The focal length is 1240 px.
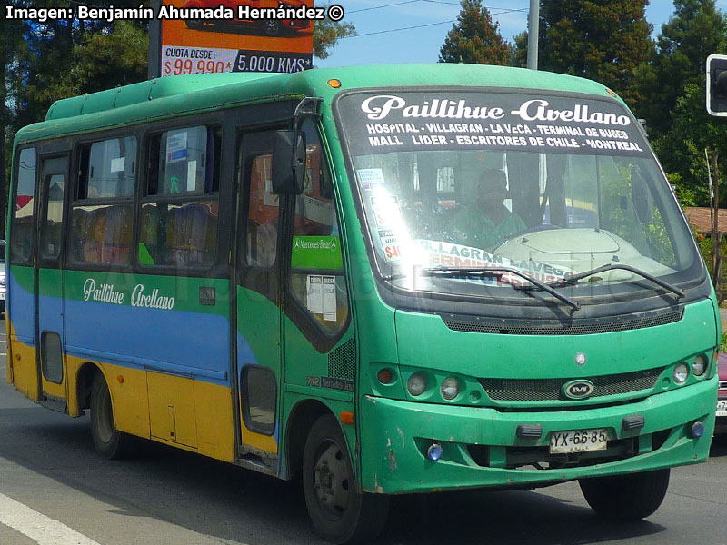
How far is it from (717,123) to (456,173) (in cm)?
4597

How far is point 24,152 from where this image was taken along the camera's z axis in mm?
11492

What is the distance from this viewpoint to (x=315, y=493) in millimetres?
6953

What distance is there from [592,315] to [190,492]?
3.46 metres

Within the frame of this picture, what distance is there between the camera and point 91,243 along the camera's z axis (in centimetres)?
995

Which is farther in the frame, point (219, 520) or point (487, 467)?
point (219, 520)

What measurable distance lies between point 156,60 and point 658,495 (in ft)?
53.0

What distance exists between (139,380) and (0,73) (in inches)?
1227

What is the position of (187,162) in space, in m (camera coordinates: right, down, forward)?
(-1.20, -0.75, 8.48)

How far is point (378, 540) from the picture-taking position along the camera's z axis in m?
7.02

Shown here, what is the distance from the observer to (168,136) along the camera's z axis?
8781 mm

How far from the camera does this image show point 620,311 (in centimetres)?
656

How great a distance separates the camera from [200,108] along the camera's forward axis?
8.30 m

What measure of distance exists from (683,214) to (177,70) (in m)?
17.5

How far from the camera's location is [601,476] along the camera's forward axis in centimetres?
661

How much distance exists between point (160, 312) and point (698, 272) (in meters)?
3.71

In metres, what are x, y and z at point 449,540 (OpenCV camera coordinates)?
(0.49, 1.52, 7.04)

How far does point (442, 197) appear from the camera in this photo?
671 cm

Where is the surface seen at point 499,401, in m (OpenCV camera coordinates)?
(0.69, 0.66, 6.33)

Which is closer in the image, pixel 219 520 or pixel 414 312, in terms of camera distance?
pixel 414 312
